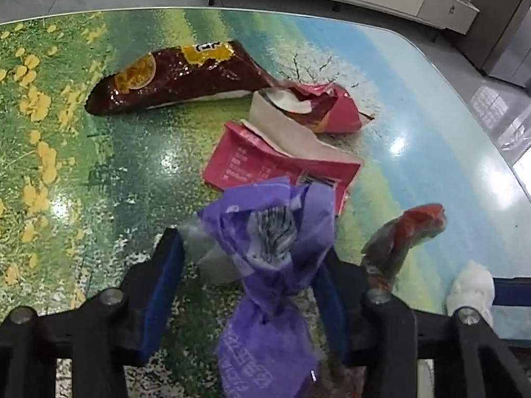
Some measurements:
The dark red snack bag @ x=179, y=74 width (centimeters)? Approximately 3.2 centimeters.
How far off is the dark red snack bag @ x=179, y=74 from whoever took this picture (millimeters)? It's about 172 millimeters away.
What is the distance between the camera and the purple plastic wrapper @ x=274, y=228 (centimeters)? Looks like 10.4 centimeters.
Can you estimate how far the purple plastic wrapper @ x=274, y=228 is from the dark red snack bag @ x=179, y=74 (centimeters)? I get 10.8 centimeters.
